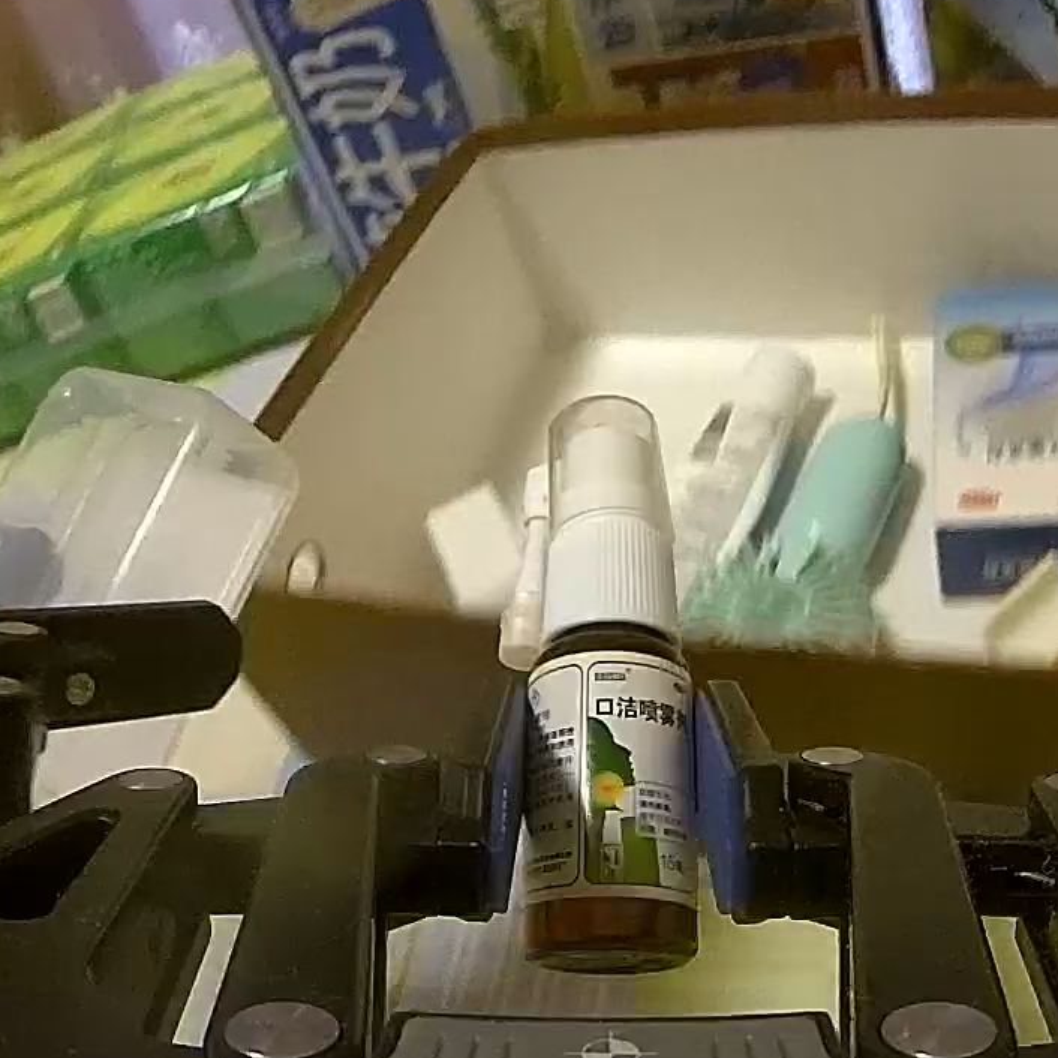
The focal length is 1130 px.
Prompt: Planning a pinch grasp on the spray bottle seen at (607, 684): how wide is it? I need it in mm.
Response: Roughly 20mm

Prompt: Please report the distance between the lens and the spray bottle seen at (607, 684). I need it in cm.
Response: Roughly 13.4cm

